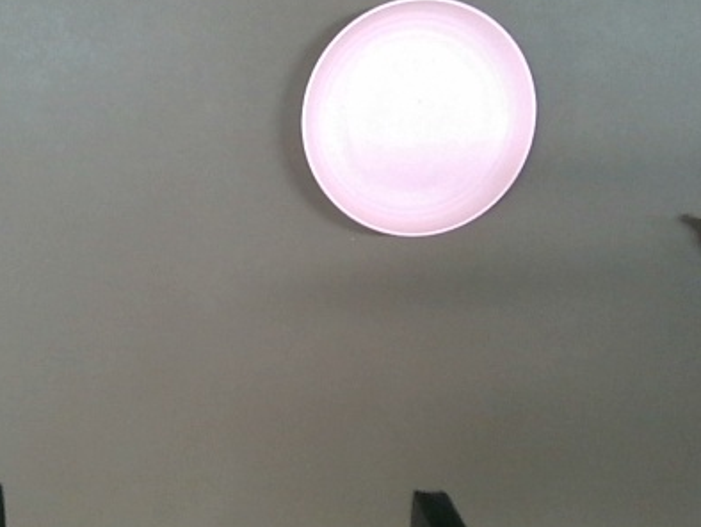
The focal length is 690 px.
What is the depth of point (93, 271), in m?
0.64
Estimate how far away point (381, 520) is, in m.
0.71
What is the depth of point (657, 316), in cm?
65.4
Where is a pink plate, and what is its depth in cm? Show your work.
Location: (418, 105)
Endpoints: (303, 116), (534, 116)
Span in pixels = 534 - 303 = 231 px
Real span: about 19.7 cm
Depth = focal length * real span / span in pixels = 690 * 19.7 / 231 = 58.8 cm
